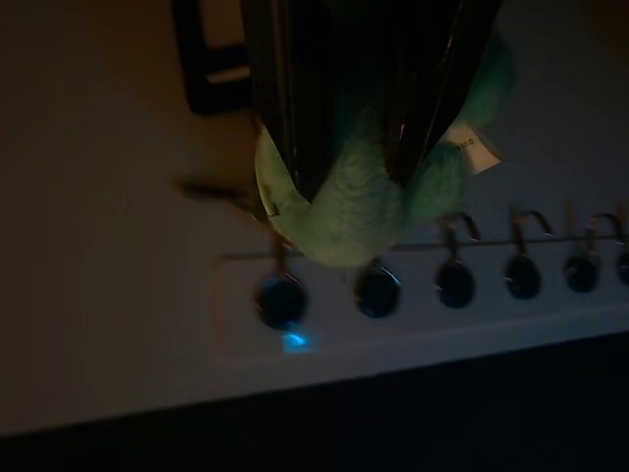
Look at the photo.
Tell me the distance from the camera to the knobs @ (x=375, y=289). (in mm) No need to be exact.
168 millimeters
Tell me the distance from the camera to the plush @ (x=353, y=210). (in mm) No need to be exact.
92 millimeters
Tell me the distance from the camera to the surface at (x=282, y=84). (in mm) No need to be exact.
71 millimeters
